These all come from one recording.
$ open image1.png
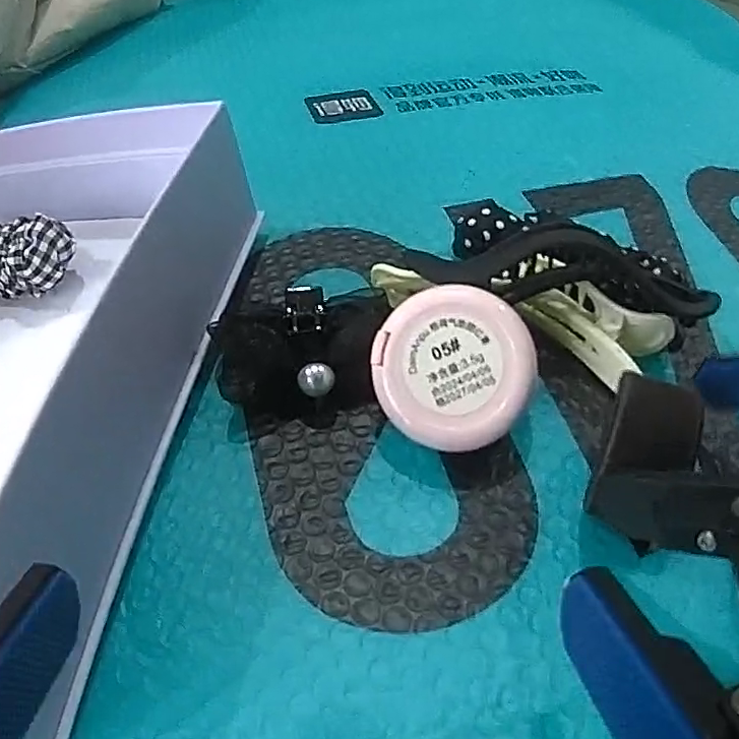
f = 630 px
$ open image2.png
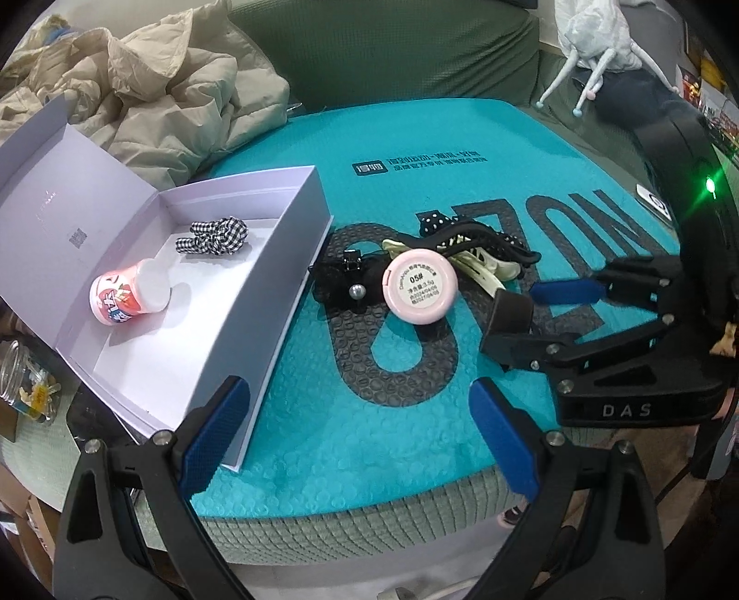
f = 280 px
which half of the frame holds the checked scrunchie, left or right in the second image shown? left
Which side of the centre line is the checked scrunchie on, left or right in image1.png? left
